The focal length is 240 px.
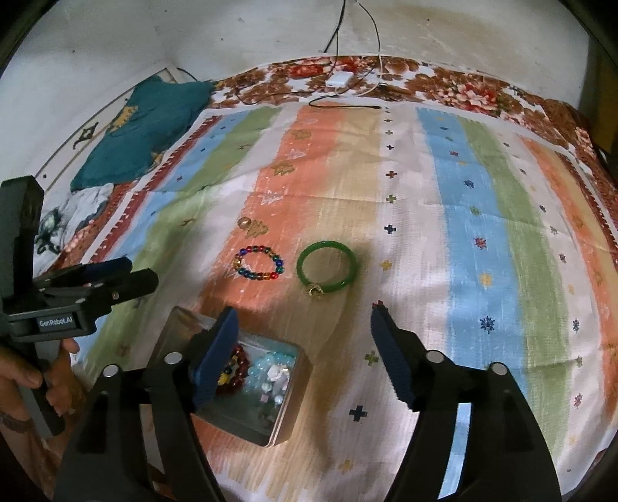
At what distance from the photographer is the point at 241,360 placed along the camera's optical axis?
0.235m

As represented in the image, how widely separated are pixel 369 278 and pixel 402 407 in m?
0.153

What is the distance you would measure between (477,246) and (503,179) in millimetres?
207

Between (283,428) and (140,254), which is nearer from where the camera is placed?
(283,428)

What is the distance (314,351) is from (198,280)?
7.31 inches

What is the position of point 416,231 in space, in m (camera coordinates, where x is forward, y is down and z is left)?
(0.297, -0.029, -0.147)

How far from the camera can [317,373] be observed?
21.9 centimetres

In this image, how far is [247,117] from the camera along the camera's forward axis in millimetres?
615

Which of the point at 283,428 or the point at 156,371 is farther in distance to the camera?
the point at 283,428

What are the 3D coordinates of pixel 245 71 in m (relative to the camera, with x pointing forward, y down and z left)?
(0.823, -0.827, 0.287)

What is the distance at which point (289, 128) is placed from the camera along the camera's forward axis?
1.690ft

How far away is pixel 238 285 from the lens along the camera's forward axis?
29.3cm

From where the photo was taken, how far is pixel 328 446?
0.168 metres

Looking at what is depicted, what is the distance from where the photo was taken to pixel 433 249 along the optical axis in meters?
0.277

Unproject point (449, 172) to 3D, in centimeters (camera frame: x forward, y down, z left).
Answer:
(35.0, -14.3, -25.0)

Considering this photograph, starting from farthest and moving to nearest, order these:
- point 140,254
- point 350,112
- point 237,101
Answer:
point 237,101
point 350,112
point 140,254

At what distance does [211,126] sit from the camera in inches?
25.05

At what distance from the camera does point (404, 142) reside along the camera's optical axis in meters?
0.427

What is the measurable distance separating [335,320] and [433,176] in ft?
0.951

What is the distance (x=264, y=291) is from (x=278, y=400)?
13.1 cm

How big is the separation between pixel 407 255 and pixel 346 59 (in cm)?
87.8

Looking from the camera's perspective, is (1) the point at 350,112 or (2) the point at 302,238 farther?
(1) the point at 350,112

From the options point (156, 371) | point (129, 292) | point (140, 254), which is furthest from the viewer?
point (140, 254)
